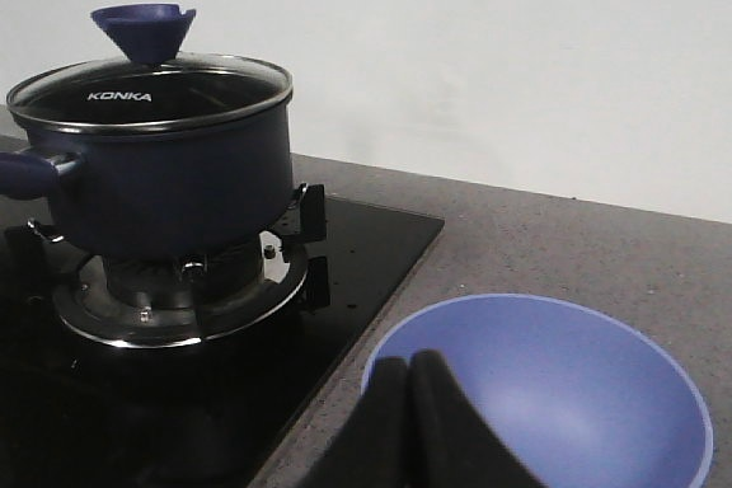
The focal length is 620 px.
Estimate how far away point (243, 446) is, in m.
0.336
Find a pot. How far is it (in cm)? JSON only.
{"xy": [156, 158], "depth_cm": 34.5}
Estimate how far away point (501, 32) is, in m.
0.590
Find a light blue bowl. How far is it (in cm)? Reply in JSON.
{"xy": [589, 402], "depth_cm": 32.7}
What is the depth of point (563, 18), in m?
0.568
